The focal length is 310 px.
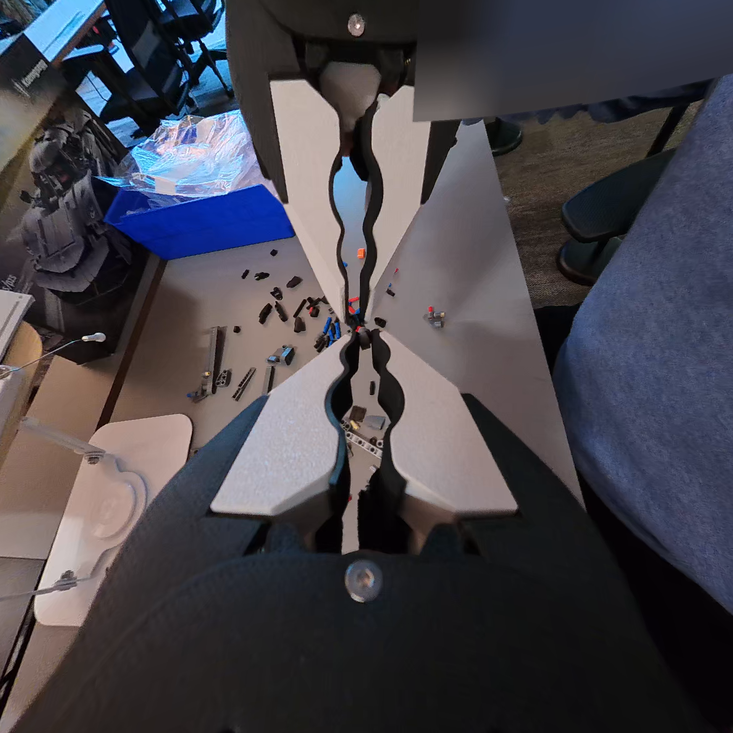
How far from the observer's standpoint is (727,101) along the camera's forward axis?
0.637 feet

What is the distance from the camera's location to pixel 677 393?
0.722 ft

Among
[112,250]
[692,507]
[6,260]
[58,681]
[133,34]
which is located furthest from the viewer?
[133,34]

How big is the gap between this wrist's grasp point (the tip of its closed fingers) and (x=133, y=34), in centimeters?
253.5

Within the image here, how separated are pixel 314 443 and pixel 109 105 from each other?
109.43 inches

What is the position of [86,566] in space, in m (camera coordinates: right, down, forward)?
(-0.319, 0.228, 0.350)

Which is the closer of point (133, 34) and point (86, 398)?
point (86, 398)

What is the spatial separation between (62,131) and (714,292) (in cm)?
79.3

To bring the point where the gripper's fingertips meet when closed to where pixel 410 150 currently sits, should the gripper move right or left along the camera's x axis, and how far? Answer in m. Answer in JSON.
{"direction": "right", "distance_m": 0.019}

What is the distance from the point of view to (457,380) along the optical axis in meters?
0.343

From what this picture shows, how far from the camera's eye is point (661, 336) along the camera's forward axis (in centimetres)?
23.2

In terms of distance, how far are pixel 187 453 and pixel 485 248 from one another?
1.530 ft

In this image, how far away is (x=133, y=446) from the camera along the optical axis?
0.409 meters

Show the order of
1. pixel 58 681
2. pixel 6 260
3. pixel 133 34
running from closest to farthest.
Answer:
pixel 58 681 → pixel 6 260 → pixel 133 34

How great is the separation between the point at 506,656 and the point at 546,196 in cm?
174.0

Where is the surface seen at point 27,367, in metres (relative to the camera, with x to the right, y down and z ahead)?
(-0.312, 0.001, 0.283)

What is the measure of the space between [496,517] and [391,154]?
138 mm

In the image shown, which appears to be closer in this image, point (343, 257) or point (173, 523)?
point (173, 523)

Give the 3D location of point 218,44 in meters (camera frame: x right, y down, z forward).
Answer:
(-1.447, -3.157, 3.015)

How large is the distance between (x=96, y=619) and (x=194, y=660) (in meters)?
0.021

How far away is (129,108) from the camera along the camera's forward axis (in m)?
1.822

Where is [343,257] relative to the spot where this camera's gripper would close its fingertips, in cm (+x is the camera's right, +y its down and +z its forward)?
(-3.6, -14.9, 31.3)

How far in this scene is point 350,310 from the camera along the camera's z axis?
427mm

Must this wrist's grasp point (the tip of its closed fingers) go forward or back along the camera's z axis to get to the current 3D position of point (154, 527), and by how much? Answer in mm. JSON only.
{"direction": "back", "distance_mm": 92}

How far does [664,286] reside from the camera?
230mm

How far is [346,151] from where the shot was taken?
0.164 metres

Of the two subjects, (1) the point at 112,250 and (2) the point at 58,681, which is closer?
(2) the point at 58,681
